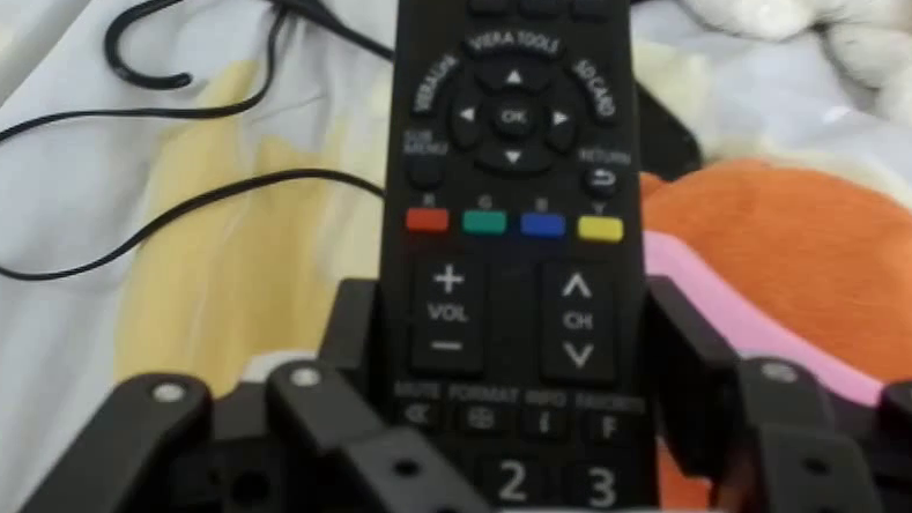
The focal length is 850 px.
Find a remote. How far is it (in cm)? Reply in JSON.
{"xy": [516, 206], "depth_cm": 15.7}
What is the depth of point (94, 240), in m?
0.384
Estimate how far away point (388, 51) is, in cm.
44.7
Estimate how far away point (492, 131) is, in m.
0.164
